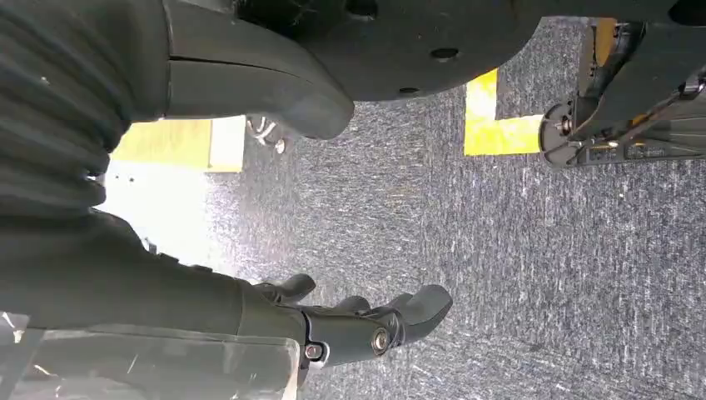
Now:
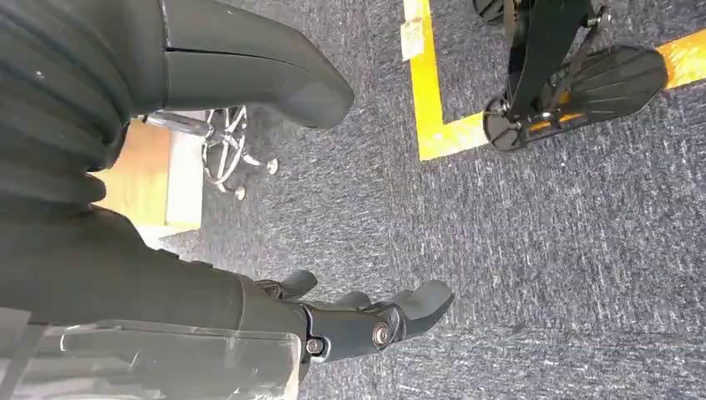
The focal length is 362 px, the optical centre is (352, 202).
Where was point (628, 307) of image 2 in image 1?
[657, 361]
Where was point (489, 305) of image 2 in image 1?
[511, 318]
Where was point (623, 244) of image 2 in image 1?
[670, 297]
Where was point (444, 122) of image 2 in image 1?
[497, 117]
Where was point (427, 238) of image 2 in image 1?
[459, 237]
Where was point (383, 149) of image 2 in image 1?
[426, 133]
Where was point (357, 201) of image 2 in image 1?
[394, 181]
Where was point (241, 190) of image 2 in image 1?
[280, 144]
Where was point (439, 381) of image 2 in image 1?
[450, 372]
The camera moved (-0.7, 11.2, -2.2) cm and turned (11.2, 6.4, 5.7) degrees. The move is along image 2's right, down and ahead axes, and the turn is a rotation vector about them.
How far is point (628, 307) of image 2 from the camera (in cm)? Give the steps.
In image 1: (657, 361)
Lens distortion: small
With the camera's turn undone = (657, 361) rotated by (-11.2, -6.4, -5.7) degrees = (636, 404)
Disparity in y = 404 - 307 = 97 px
Pixels from centre = 404 - 202 = 202 px
Depth = (focal length · move down - pixels from centre · move ahead) / disparity = (362 · 11.2 - 202 · (-2.2)) / 97 = (4054.4 - (-444.4)) / 97 = 4498.8 / 97 = 46.4 cm
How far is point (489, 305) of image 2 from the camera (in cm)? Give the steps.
In image 1: (511, 318)
Lens distortion: small
With the camera's turn undone = (511, 318) rotated by (-11.2, -6.4, -5.7) degrees = (490, 379)
Disparity in y = 379 - 305 = 74 px
Pixels from centre = 379 - 202 = 177 px
Depth = (focal length · move down - pixels from centre · move ahead) / disparity = (362 · 11.2 - 177 · (-2.2)) / 74 = (4054.4 - (-389.4)) / 74 = 4443.8 / 74 = 60.1 cm
